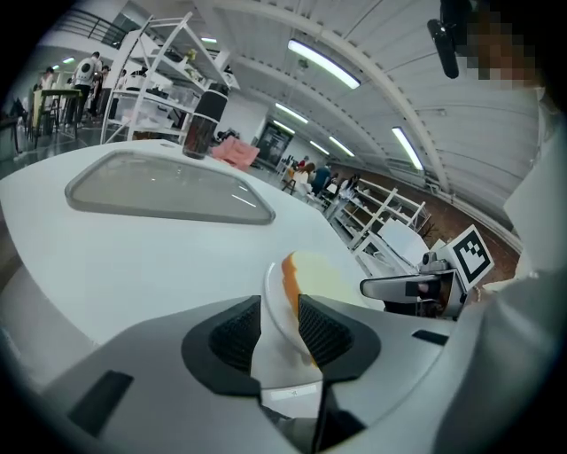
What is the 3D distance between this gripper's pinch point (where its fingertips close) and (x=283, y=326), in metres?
0.04

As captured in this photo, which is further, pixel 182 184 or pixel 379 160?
pixel 379 160

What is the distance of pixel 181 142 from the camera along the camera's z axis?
230.8cm

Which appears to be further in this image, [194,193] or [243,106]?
[243,106]

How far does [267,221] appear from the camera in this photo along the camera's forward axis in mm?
262

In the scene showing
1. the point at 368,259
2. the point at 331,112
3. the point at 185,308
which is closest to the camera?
the point at 185,308

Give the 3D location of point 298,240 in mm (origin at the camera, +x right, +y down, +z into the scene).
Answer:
(33, 25, 281)

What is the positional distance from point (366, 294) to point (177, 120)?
6.79m

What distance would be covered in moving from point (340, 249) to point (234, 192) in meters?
0.33

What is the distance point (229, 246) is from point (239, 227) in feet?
0.17

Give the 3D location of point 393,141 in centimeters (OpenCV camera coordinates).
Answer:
(282.1, -221.4, 245.8)

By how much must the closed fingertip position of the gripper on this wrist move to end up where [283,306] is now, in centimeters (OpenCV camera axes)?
(-0.6, 3.0, 2.3)

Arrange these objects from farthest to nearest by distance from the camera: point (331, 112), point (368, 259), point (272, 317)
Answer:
point (331, 112)
point (368, 259)
point (272, 317)

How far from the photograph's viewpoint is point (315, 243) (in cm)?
31.9

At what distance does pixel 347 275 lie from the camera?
270 mm

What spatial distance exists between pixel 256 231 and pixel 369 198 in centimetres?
471.2

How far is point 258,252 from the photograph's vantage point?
0.19m

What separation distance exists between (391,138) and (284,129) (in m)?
4.11

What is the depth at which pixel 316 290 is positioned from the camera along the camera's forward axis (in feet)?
0.44

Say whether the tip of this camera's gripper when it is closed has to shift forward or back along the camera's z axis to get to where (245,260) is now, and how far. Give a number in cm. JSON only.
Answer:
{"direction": "forward", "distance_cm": 5.3}

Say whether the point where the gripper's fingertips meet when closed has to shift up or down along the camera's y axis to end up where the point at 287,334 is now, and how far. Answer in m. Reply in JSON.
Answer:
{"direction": "down", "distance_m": 0.045}

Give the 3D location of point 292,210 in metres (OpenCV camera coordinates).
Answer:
(0.035, -0.061, 0.444)

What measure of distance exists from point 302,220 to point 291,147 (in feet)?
19.30

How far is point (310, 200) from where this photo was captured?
12.137ft

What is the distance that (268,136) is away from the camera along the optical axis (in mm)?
5072

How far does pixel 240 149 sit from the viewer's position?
2.20m

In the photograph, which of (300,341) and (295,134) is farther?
(295,134)
